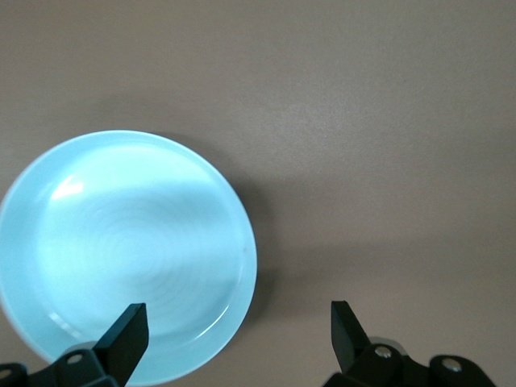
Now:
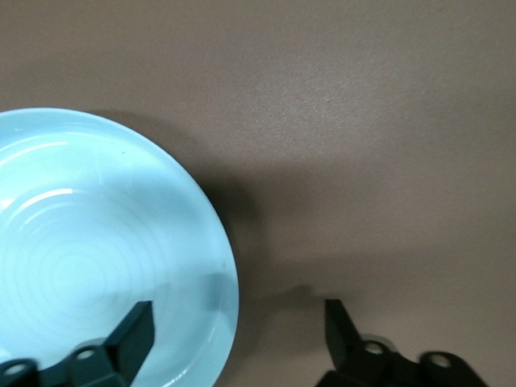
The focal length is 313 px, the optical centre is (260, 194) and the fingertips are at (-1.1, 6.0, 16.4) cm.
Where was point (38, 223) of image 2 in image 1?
[107, 213]
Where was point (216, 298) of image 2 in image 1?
[236, 275]
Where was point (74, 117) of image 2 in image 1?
[145, 137]
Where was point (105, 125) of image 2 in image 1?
[166, 143]
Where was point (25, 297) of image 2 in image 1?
[92, 268]
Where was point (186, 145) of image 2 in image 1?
[223, 161]
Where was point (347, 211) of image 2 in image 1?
[335, 215]
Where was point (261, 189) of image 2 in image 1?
[275, 196]
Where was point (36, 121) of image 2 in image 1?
[117, 138]
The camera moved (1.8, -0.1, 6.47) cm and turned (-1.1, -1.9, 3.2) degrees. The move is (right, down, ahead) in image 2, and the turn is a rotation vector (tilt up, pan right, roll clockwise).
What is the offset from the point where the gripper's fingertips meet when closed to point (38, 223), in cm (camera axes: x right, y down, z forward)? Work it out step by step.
In image 1: (107, 213)
Lens distortion: small
Without the rotation = (107, 213) rotated by (1.1, 1.9, -3.2) degrees = (121, 215)
Shift in x = 121 - 38 = 83 px
Pixels from centre = 121 - 260 = -139 px
Depth = (focal length * move right - pixels from centre * move ahead) / shift = (313 * 1.8 - (-139) * 6.47) / 83 = (563.4 - (-899.33)) / 83 = 1462.73 / 83 = 17.6 cm
Right of the camera = (x - centre x) * depth / focal length = (38 - 260) * 17.6 / 313 = -12.5 cm
Down from the camera = (y - centre y) * depth / focal length = (223 - 194) * 17.6 / 313 = 1.6 cm
From the fingertips = (right, down, depth) - fingertips = (-12.5, 1.6, 17.6) - (-1.1, 6.0, 16.4) = (-11.4, -4.4, 1.2) cm
Would closing now pinch that exact spot? no
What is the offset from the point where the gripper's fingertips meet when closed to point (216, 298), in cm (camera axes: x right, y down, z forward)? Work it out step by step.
In image 1: (236, 275)
Lens distortion: small
Without the rotation = (236, 275) rotated by (1.1, 1.9, -3.2) degrees = (251, 269)
Shift in x = 251 - 216 = 35 px
Pixels from centre = 251 - 260 = -9 px
Depth = (focal length * move right - pixels from centre * move ahead) / shift = (313 * 1.8 - (-9) * 6.47) / 35 = (563.4 - (-58.23)) / 35 = 621.63 / 35 = 17.8 cm
Right of the camera = (x - centre x) * depth / focal length = (216 - 260) * 17.8 / 313 = -2.5 cm
Down from the camera = (y - centre y) * depth / focal length = (298 - 194) * 17.8 / 313 = 5.9 cm
From the fingertips = (right, down, depth) - fingertips = (-2.5, 5.9, 17.8) - (-1.1, 6.0, 16.4) = (-1.4, -0.1, 1.4) cm
Would closing now pinch that exact spot? maybe
